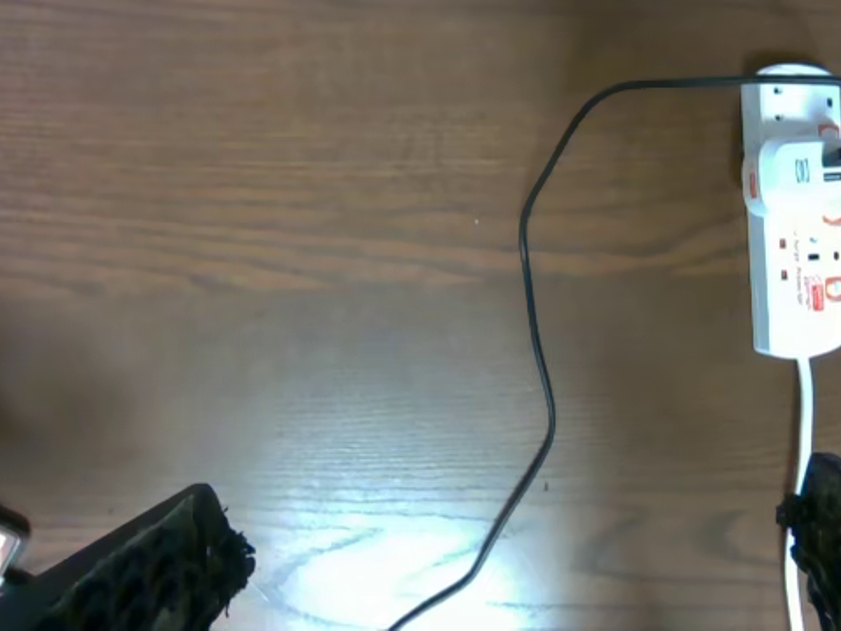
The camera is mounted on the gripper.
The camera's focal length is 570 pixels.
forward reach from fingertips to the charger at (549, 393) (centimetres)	28.4
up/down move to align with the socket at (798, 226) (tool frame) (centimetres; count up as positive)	-3.9
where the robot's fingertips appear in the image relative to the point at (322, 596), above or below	above
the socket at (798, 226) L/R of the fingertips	right
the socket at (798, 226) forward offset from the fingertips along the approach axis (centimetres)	31.7
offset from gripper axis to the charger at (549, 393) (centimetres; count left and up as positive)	[-3.8, -15.6]
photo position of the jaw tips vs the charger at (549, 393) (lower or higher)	lower
